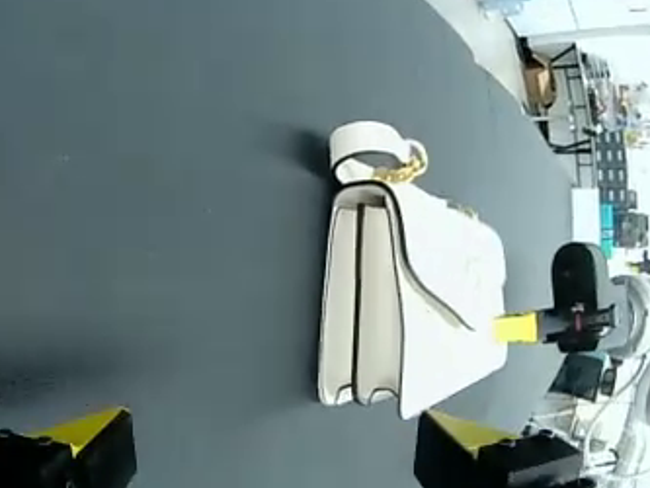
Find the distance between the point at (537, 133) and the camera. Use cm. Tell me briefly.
The point at (537, 133) lies at roughly 82.9 cm from the camera.
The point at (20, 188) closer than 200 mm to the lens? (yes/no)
yes
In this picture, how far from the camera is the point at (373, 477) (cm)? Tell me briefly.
The depth of the point at (373, 477) is 31.6 cm.
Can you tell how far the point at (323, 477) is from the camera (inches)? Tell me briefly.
The z-distance from the camera to the point at (323, 477) is 10.4 in.
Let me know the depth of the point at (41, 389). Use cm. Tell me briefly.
The z-distance from the camera to the point at (41, 389) is 12.8 cm.
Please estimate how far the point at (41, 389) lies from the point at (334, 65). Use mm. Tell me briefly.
The point at (41, 389) and the point at (334, 65) are 257 mm apart.
